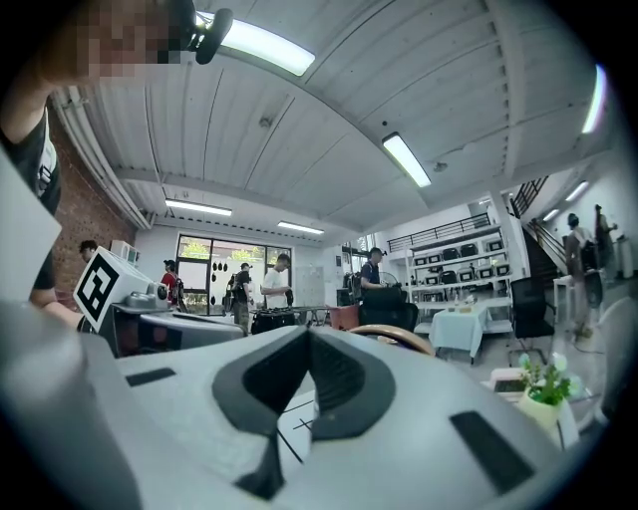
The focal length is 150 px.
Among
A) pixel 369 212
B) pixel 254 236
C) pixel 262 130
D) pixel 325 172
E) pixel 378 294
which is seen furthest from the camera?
pixel 254 236

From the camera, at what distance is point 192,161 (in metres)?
1.561

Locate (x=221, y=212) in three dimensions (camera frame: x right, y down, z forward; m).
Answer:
(-1.566, -0.700, 2.359)

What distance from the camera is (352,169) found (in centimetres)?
199.6

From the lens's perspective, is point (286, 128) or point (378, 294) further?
point (286, 128)

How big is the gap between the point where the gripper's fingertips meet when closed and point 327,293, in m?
5.027

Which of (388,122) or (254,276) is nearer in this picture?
(388,122)

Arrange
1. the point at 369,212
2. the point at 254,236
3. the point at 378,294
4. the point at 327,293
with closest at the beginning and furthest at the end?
the point at 378,294, the point at 369,212, the point at 254,236, the point at 327,293

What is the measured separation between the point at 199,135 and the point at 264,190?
52.09 inches

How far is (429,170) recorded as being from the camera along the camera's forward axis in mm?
1871

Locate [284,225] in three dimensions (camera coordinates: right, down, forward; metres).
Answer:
(-0.561, -0.561, 3.054)

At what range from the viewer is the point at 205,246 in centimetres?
350.1

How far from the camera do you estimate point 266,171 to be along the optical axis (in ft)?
6.524

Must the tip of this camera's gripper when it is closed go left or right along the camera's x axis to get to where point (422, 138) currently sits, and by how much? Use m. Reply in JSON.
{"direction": "right", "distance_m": 1.386}

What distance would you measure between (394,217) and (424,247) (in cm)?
110.7

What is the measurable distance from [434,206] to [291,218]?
3222 mm

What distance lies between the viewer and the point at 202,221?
3.295m

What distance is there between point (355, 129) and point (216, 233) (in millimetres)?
3899

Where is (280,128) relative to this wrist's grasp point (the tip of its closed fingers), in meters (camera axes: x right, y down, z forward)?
(-0.329, -1.397, 1.240)

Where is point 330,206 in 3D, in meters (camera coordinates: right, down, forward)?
(0.386, -0.953, 3.021)

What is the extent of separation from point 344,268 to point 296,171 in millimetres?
4078

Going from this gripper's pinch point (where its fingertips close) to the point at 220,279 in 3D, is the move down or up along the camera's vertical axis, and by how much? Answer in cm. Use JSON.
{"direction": "down", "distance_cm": 64.9}

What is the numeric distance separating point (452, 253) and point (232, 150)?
3732 millimetres

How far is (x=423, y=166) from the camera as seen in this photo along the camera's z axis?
1.816 meters

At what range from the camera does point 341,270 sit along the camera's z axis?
212.50 inches

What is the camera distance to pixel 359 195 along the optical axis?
2640mm

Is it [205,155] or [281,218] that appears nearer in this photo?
[205,155]
